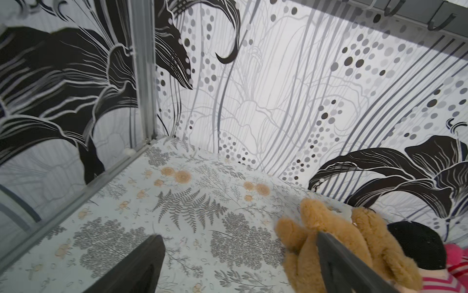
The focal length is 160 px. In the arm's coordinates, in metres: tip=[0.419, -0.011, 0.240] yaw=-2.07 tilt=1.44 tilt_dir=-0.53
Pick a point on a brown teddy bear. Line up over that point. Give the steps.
Brown teddy bear: at (298, 237)
Spot straight below the gripper: below the picture
Gap right in the picture ≈ 0.181 m
Gap up in the picture ≈ 0.130 m
Picture right, in the arm's axes = (cos(yaw), sin(yaw)) = (cos(-2.07), sin(-2.07)) = (-0.479, -0.878)
Picture up, in the arm's axes = (-sin(yaw), cos(yaw)) = (0.878, -0.479)
Move = gap right × picture right + gap up × picture up = 0.181 × (-0.479, -0.878) + 0.130 × (0.878, -0.479) = (0.027, -0.221) m
Target = tip + move = (0.419, -0.011) + (0.027, -0.221) = (0.446, -0.232) m
Distance to move = √(0.027² + (-0.221)²) = 0.223 m
Lined up before moving (within 0.02 m)? 0.223 ≥ 0.02, so no
